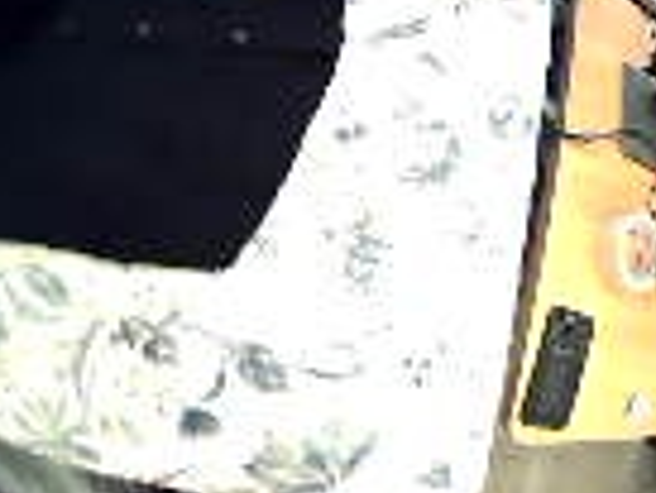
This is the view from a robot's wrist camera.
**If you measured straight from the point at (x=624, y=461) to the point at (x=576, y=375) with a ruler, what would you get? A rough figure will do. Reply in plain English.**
The point at (x=624, y=461) and the point at (x=576, y=375) sit about 67 in from each other.

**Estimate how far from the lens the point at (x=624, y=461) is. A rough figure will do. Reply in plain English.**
Along the camera's viewing axis, the point at (x=624, y=461) is 49 in out.

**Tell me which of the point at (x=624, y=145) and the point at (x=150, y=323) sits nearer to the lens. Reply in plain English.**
Of the point at (x=624, y=145) and the point at (x=150, y=323), the shallower in depth is the point at (x=150, y=323).

